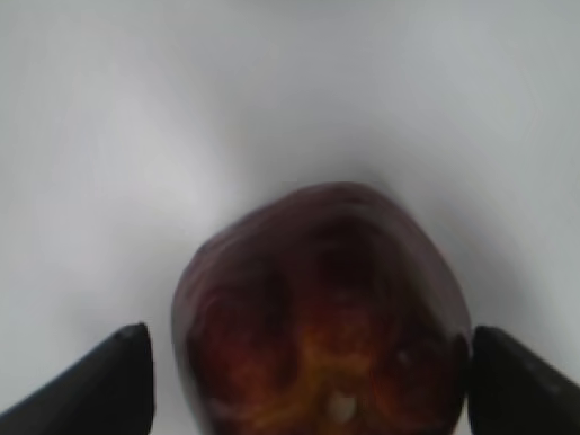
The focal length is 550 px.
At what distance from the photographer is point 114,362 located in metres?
0.100

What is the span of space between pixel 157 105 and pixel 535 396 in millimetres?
111

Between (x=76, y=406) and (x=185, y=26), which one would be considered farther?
(x=185, y=26)

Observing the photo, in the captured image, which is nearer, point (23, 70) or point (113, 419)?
point (113, 419)

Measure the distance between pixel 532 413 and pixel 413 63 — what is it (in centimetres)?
9.2

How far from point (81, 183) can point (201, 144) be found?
1.29 inches

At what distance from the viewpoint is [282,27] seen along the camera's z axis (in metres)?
0.144

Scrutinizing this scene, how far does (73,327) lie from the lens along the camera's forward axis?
15.3 cm

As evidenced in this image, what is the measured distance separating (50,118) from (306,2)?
0.239ft

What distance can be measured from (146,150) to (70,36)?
0.034 m

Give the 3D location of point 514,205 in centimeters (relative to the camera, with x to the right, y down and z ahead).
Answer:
(6.2, -0.3, 15.3)

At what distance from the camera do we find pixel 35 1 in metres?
0.141

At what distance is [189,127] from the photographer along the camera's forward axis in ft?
0.489

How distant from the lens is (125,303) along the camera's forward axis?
153mm

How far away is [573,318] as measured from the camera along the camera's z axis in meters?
0.159

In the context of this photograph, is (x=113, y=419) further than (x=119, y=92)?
No

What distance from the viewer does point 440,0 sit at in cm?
14.4

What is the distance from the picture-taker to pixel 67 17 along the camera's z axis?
0.466ft

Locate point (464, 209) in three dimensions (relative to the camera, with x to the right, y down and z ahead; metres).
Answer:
(0.049, -0.002, 0.154)

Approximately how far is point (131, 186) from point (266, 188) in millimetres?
36

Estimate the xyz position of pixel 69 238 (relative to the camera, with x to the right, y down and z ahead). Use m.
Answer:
(-0.059, 0.006, 0.150)
